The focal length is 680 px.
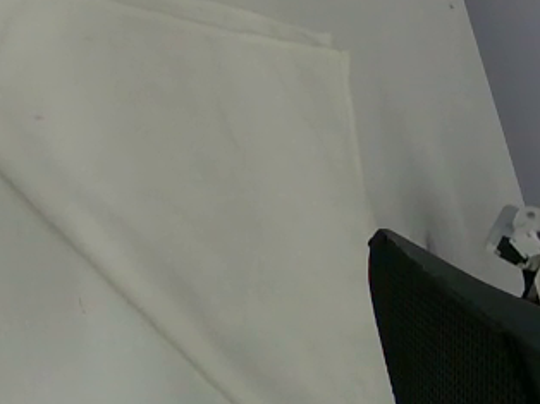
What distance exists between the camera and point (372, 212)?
0.627 m

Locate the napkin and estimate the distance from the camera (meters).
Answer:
(181, 145), 0.493 meters

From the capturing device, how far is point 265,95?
1.860 feet

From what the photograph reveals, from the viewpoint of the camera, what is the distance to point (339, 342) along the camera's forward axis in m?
0.558

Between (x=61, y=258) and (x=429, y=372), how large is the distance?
0.327m

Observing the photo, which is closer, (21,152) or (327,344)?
(21,152)

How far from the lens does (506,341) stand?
94 mm

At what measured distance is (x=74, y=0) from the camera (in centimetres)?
45.7

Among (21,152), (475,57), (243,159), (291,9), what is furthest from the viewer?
(475,57)

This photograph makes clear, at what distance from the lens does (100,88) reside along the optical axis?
0.456 meters

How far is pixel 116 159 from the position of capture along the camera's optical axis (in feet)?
1.478

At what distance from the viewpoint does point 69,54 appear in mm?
444

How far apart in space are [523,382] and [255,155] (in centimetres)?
45.9

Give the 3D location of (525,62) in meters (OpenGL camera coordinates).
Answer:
(0.312, 0.173, -0.873)

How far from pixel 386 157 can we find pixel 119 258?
0.316 metres

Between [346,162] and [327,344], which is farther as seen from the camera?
[346,162]

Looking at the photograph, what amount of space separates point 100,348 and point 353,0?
1.460 feet

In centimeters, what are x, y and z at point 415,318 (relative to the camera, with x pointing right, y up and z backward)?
(2.5, -2.1, -12.6)
